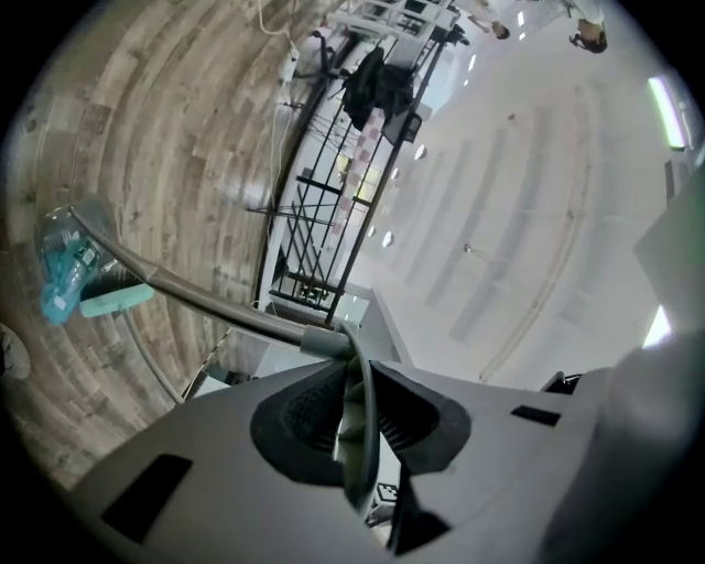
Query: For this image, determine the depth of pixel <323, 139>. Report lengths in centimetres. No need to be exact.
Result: 142 centimetres
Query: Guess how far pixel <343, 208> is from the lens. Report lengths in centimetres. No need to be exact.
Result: 109 centimetres
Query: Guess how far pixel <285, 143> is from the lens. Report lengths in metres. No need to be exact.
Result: 1.16 metres
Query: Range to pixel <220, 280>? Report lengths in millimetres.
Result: 1060 millimetres
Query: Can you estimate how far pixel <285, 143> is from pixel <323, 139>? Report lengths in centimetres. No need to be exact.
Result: 47 centimetres
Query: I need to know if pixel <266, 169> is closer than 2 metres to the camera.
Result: yep
